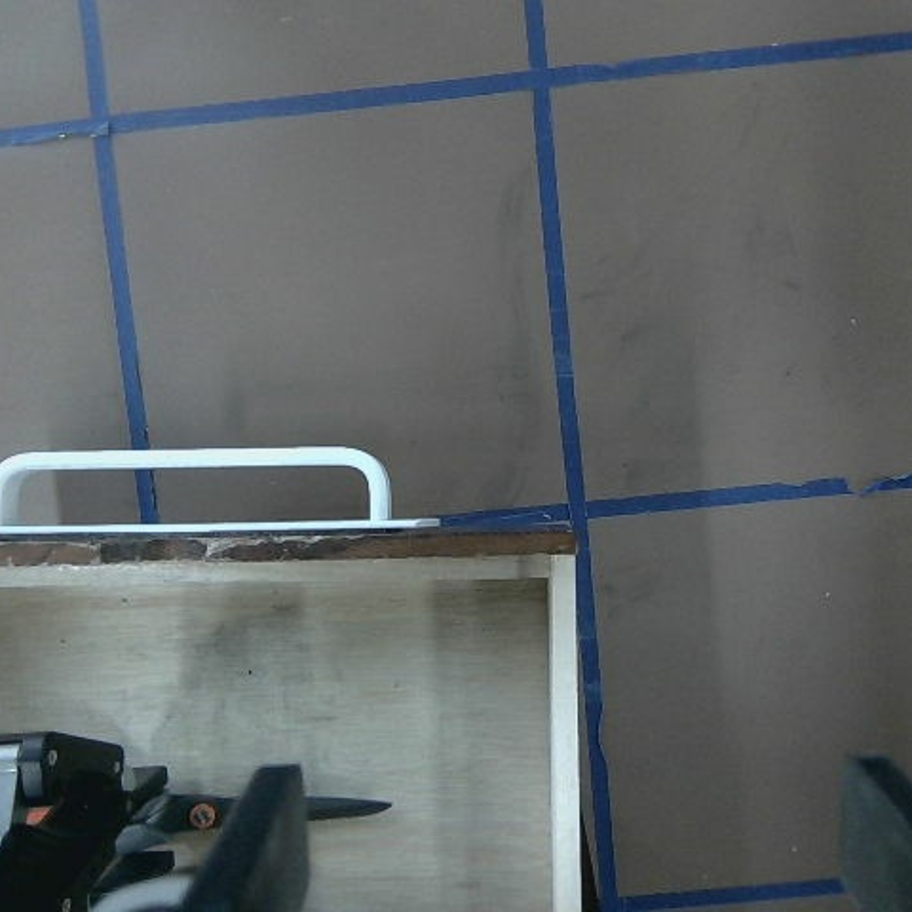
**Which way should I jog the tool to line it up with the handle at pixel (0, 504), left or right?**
left

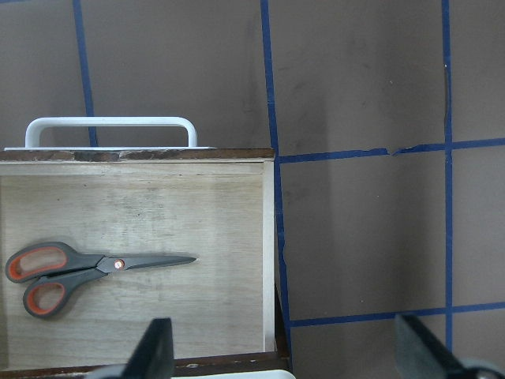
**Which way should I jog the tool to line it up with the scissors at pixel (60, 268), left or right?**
left

